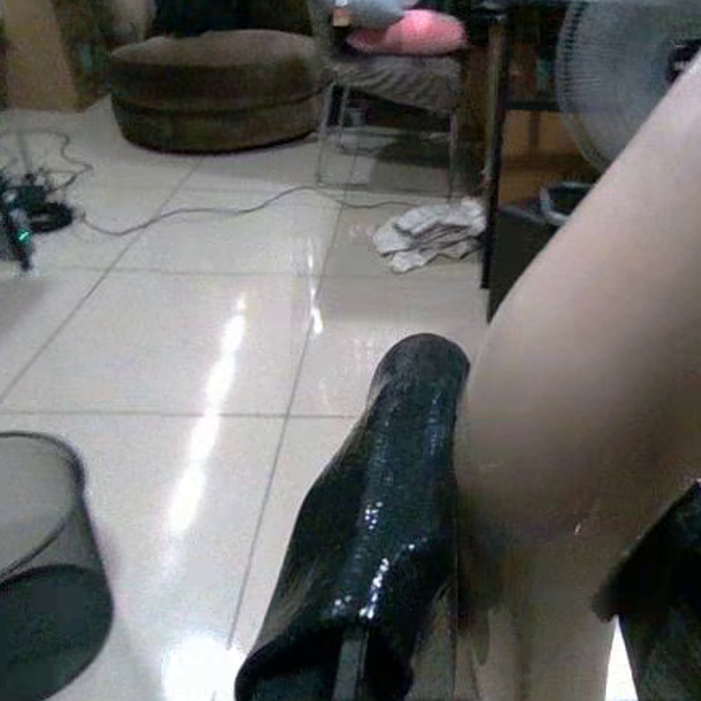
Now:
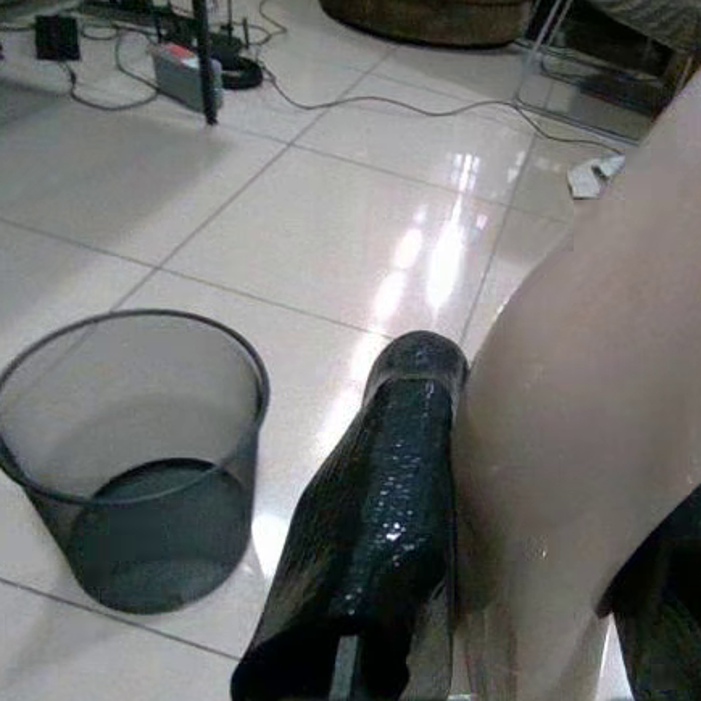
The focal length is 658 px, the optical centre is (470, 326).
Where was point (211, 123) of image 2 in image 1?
[26, 268]
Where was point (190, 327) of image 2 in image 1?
[11, 445]
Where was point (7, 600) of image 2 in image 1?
out of view
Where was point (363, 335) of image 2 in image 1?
[199, 421]
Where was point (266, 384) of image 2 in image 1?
[84, 471]
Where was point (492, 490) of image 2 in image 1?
on the gripper
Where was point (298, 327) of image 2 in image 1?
[138, 428]
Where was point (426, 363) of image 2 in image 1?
on the gripper
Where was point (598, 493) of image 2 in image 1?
moved
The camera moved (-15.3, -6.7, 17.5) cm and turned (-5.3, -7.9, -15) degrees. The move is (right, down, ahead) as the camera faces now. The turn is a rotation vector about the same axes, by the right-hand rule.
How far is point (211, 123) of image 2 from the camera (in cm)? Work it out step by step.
Match in image 1: (26, 268)
Lens distortion: small
With the camera's turn undone = (26, 268) rotated by (5.3, 7.9, 15) degrees = (175, 117)
Disparity in x = 175 − 211 = -36 px
Pixels from centre = 175 − 470 = -295 px
Depth = (focal length × move right − pixels from centre × move ahead) ÷ disparity = (658 × (-15.3) − (-295) × 17.5) ÷ (-36) = (-10067.4 − (-5162.5)) ÷ (-36) = -4904.9 ÷ (-36) = 136.2 cm
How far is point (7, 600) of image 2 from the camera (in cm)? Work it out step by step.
Match in image 1: out of view, so can't triangulate
Depth ≈ 67.8 cm
